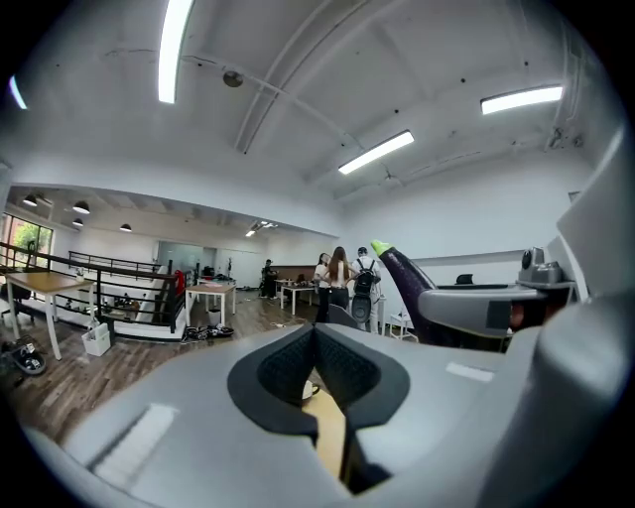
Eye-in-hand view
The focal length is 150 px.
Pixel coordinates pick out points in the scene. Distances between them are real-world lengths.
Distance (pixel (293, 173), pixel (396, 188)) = 2.39 meters.
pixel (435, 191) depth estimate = 2.38 meters.
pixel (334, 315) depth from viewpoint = 1.82 meters.
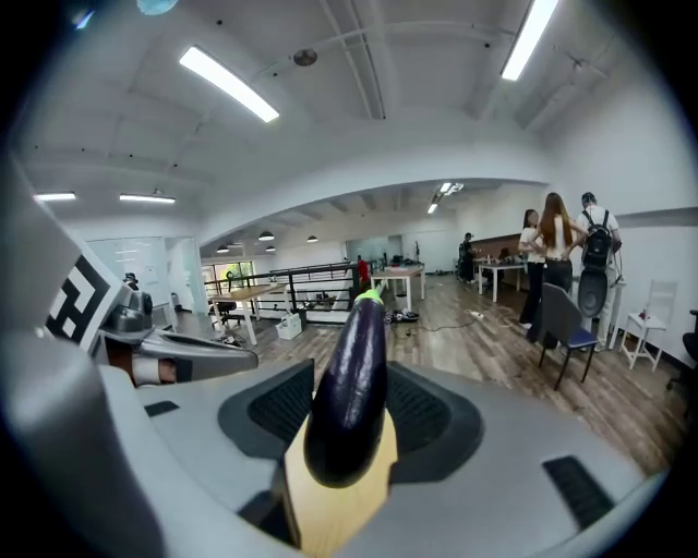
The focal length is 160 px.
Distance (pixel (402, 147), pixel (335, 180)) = 1.19 meters.
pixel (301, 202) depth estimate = 2.64 meters.
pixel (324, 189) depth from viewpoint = 2.50 meters.
